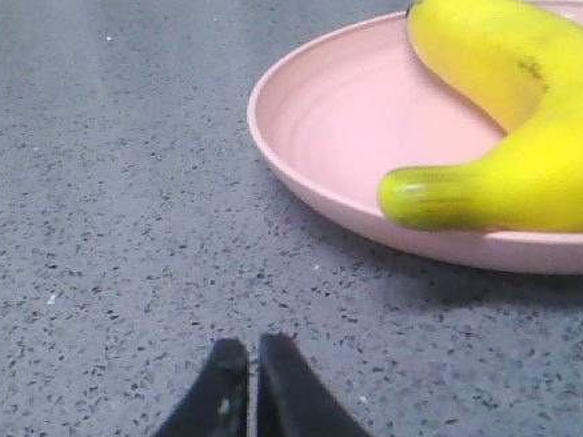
- Guess how far the banana near x=552, y=124 is from the lens.
- 0.196 m.
- the depth at the plate near x=340, y=124?
- Maybe 0.295 m.
- How far off is the surface at x=202, y=383 from whoever took this picture?
- Depth: 0.093 m.
- Which is farther out, the surface at x=196, y=269 or the surface at x=167, y=196?
- The surface at x=167, y=196 is further away.
- Report the point-to-point distance between the plate near x=340, y=124 and the surface at x=202, y=383.
- It comes to 0.216 m.
- What is the distance between the camera and the surface at x=230, y=77?
- About 0.368 m.
- From this vantage point, how far off is the surface at x=454, y=315?
- Close to 0.198 m.
- Tell me how far into the scene the surface at x=544, y=45 sits, measured from the camera.
- 0.237 m.
